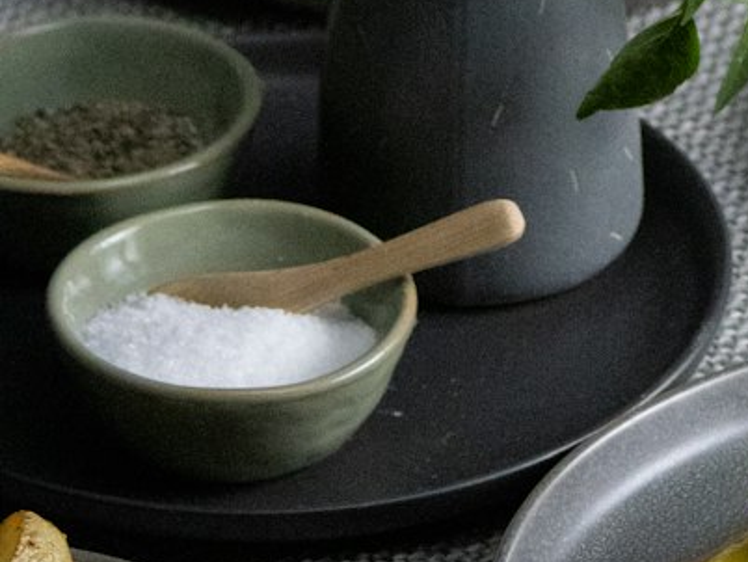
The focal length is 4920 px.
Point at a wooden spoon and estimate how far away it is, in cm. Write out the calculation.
Position in the image: (358, 263)
Edge pixels: (151, 291), (523, 222)
Apparent size = sqrt((523 - 151)**2 + (291 - 222)**2) = 378 px
Physical size ~ 8.4 cm
Distance = focal length * physical size / apparent size = 4920 * 8.4 / 378 = 109.3 cm
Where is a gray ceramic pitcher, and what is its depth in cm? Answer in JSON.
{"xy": [475, 56], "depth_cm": 113.6}
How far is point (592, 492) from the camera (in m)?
1.09
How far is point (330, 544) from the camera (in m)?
1.10
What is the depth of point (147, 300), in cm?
110.2
